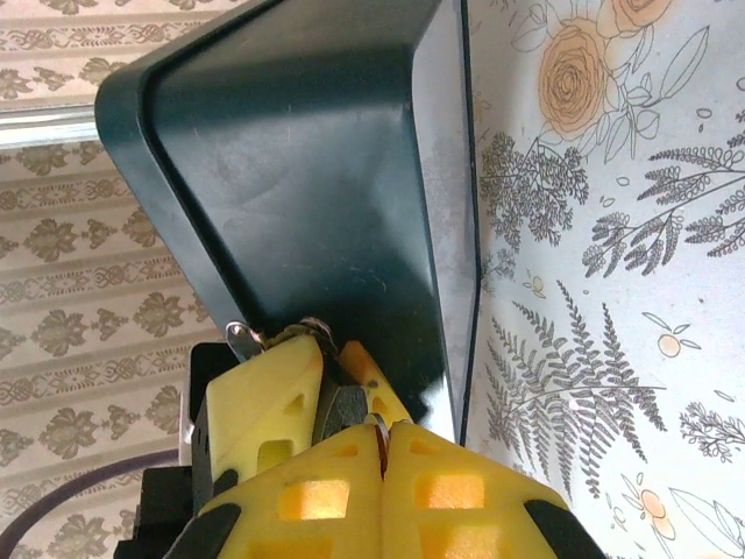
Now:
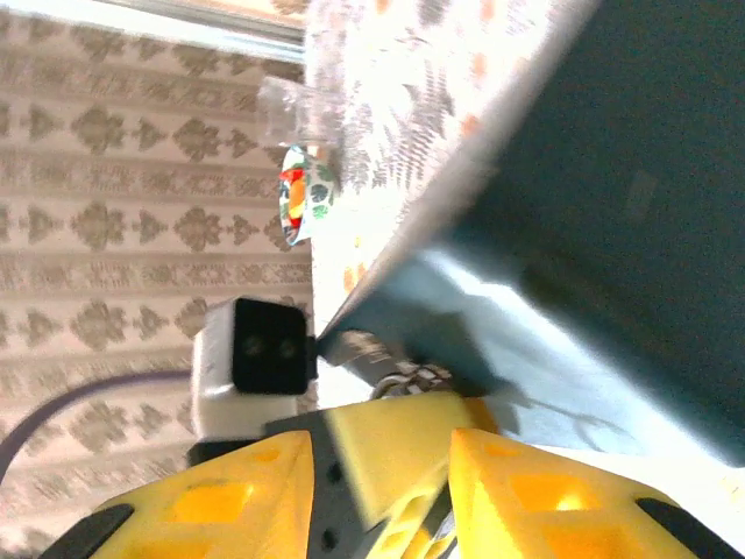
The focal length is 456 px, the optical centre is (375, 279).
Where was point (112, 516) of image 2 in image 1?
on the gripper
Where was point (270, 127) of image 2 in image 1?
hidden
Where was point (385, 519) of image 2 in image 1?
out of view
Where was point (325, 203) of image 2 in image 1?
hidden
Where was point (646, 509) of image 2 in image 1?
on the gripper
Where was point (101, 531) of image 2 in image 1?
on the gripper
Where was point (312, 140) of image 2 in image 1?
hidden
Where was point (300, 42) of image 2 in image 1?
hidden
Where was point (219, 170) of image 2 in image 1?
hidden
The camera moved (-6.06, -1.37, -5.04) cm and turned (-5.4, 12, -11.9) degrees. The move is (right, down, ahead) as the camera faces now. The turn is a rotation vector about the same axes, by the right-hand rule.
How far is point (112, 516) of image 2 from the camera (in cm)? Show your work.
Same point in image 1: it moves with the camera, so can't triangulate
Depth by eye ≈ 6.2 cm
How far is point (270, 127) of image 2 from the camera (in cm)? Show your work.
Same point in image 1: hidden, so can't triangulate
Depth by eye ≈ 54.3 cm
